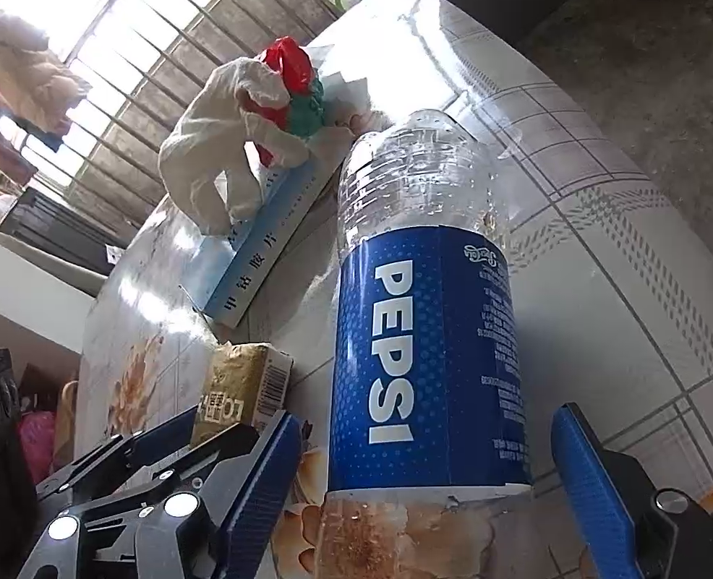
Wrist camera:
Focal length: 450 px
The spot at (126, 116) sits 210 cm from the camera.
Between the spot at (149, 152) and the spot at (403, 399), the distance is 263 cm.
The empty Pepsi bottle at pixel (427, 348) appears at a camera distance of 10 cm.
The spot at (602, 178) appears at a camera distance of 17 cm.
